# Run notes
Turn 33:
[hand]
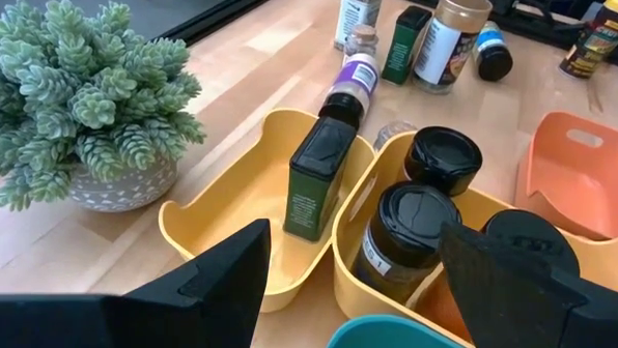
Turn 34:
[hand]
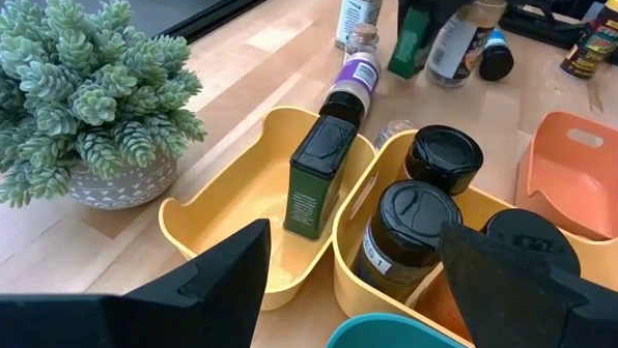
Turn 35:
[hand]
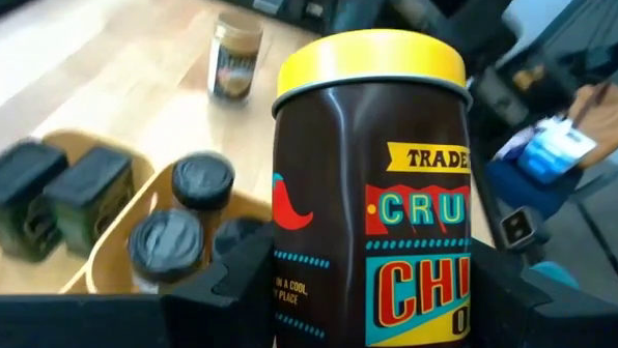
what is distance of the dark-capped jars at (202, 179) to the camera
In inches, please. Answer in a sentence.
Along the camera's viewing axis, the dark-capped jars at (202, 179) are 9.5 inches out.
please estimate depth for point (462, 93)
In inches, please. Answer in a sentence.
The z-distance from the camera to point (462, 93) is 3.2 inches.
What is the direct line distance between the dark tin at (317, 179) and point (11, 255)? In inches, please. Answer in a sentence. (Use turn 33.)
The distance separating the dark tin at (317, 179) and point (11, 255) is roughly 9.0 inches.
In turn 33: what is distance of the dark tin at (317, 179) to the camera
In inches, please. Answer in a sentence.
Along the camera's viewing axis, the dark tin at (317, 179) is 8.6 inches out.
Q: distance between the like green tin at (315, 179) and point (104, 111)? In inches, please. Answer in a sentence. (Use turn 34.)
As the crow flies, the like green tin at (315, 179) to point (104, 111) is 4.9 inches.
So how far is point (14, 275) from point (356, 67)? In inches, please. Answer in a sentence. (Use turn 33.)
The real-world distance between point (14, 275) and point (356, 67) is approximately 13.8 inches.
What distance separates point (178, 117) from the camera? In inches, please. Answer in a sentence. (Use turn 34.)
Seen from the camera, point (178, 117) lies at a depth of 9.3 inches.
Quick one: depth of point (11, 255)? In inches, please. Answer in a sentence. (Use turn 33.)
The range from the camera to point (11, 255) is 9.6 inches.
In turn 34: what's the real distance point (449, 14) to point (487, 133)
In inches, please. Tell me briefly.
Straight-line distance, point (449, 14) to point (487, 133): 5.9 inches.
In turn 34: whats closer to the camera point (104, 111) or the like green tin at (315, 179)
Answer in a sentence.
Of point (104, 111) and the like green tin at (315, 179), the shallower in depth is point (104, 111).
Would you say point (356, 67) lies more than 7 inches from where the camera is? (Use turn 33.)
Yes.
